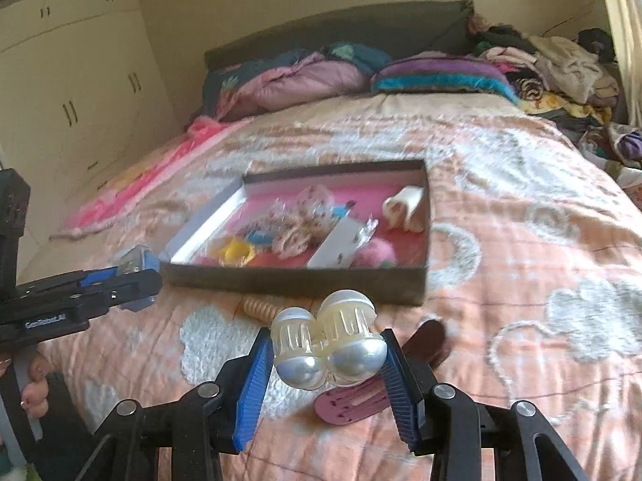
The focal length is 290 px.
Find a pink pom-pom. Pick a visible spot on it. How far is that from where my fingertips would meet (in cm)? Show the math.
Where the fingertips would meet: at (328, 344), depth ≈ 12.9 cm
Pink pom-pom: at (378, 253), depth ≈ 22.9 cm
Ahead = object depth − fingertip depth = 22.9 − 12.9 = 10.0 cm
Right of the fingertips ≈ 4.2 cm
Down from the fingertips ≈ -4.6 cm
Total distance = √(ahead² + right² + down²) = √(10.0² + 4.2² + (-4.6)²) = 11.8 cm
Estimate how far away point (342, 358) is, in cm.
9.9
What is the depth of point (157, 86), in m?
2.12
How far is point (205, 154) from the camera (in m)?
0.86
